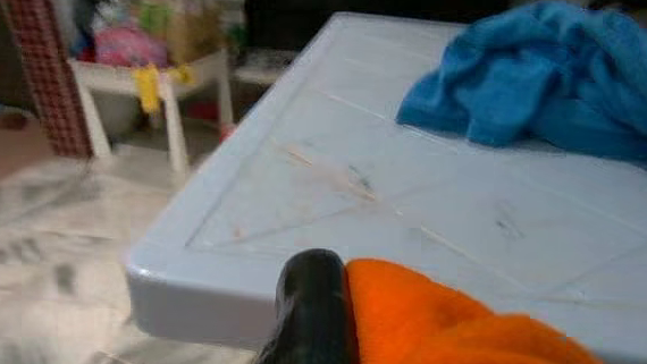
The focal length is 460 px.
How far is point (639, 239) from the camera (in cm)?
26.5
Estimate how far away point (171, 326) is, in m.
0.223
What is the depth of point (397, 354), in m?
0.065
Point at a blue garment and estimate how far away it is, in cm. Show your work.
Location: (560, 73)
Endpoints: (535, 134), (548, 2)
Size in pixels = sqrt((548 - 535)^2 + (134 - 2)^2) = 133 px
Actual size: about 10.4 cm
Depth = focal length * actual size / size in pixels = 460 * 10.4 / 133 = 36.0 cm
